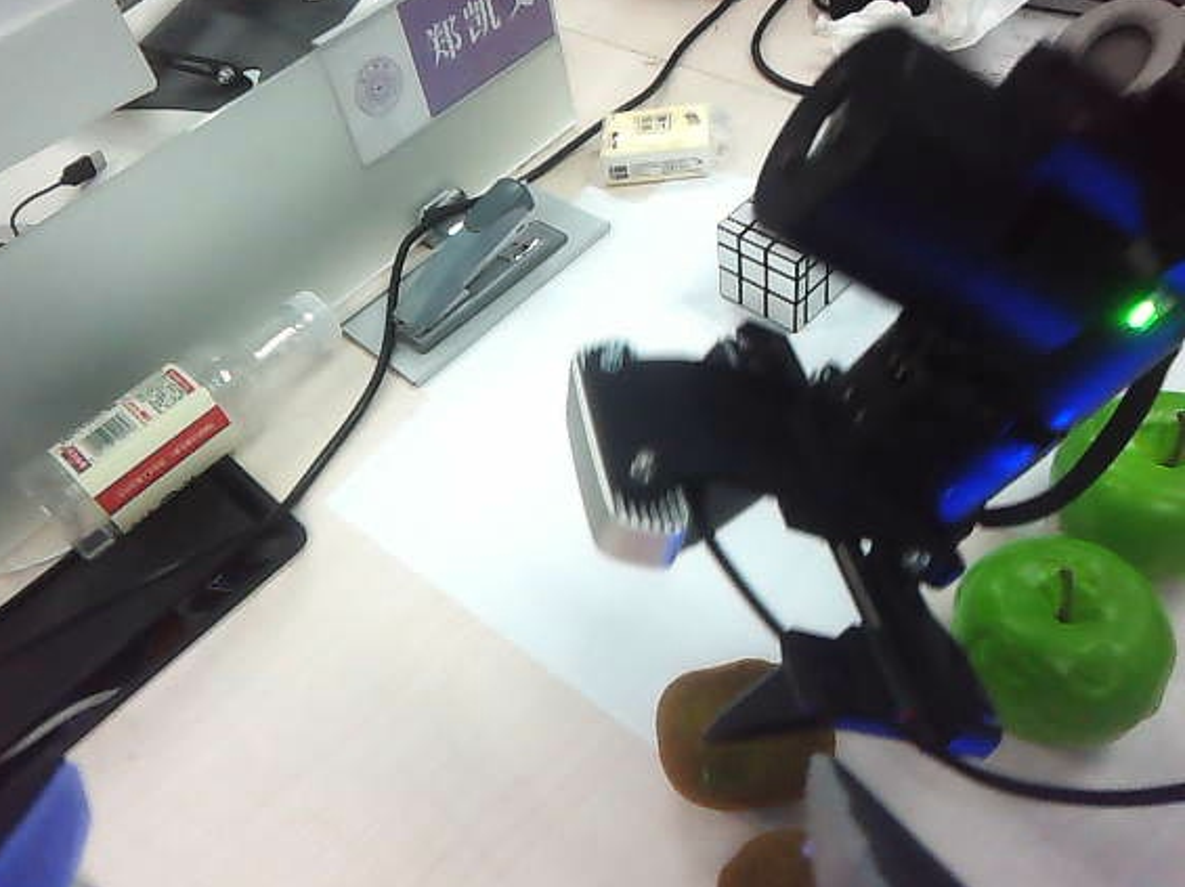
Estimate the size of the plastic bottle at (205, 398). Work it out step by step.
Actual size ~ 19.7 cm
Edge pixels: (53, 517), (325, 306)
Size in pixels = sqrt((325 - 53)**2 + (517 - 306)**2) = 344 px
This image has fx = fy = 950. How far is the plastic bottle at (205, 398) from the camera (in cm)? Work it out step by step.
Depth = focal length * actual size / size in pixels = 950 * 19.7 / 344 = 54.4 cm
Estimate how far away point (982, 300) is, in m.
0.241
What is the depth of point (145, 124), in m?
0.784
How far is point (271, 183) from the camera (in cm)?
58.6
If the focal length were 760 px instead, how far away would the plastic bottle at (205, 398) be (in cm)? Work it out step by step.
Depth = focal length * actual size / size in pixels = 760 * 19.7 / 344 = 43.5 cm
